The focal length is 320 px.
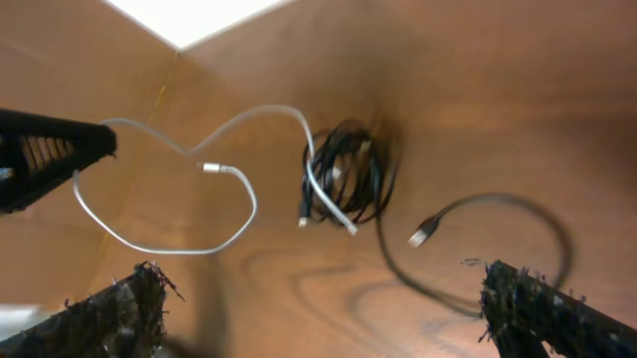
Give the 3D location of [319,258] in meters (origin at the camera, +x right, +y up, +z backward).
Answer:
(0.006, -0.109, -0.438)

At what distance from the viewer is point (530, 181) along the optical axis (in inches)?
12.27

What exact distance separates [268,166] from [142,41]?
27.13 inches

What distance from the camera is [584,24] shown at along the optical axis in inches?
12.79

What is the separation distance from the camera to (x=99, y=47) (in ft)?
2.836

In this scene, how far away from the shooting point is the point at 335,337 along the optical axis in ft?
1.269

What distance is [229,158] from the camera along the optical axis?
2.126 ft

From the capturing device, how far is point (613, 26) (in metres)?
0.309

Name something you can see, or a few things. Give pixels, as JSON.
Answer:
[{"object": "white cable", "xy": [202, 251]}]

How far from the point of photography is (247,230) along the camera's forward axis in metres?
0.546

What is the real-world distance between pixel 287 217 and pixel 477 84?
12.34 inches

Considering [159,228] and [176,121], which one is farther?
[176,121]

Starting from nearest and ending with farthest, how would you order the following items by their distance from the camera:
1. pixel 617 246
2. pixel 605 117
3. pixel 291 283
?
pixel 617 246, pixel 605 117, pixel 291 283

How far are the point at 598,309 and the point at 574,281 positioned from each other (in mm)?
24

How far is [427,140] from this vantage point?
0.392 meters

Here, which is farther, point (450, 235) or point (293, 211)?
point (293, 211)

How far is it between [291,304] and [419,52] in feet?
1.276

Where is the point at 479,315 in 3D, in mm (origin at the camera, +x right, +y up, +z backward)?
(155, -131, -303)
